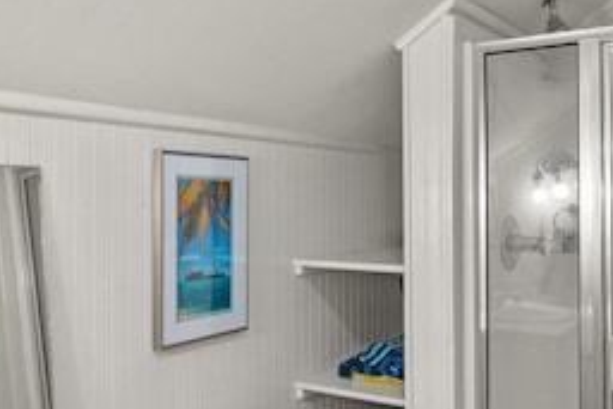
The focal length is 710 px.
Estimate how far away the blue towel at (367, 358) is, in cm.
221.7
